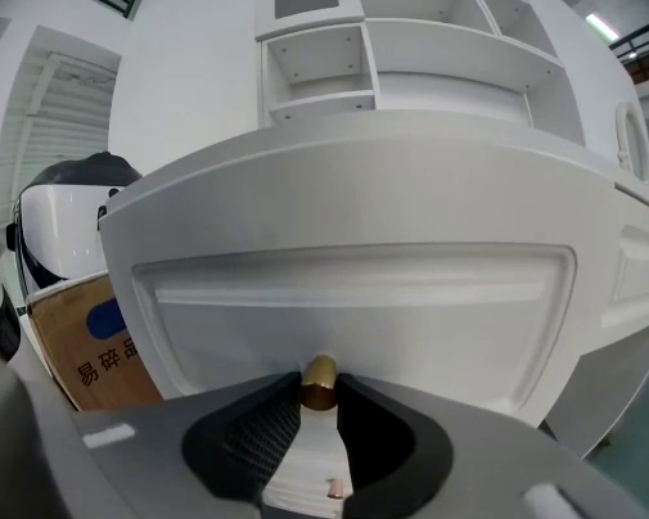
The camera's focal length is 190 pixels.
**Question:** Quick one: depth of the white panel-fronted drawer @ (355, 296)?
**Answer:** ~10.7 cm

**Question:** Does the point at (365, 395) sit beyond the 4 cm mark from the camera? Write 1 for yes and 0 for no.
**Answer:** 1

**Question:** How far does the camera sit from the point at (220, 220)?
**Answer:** ~9.9 cm

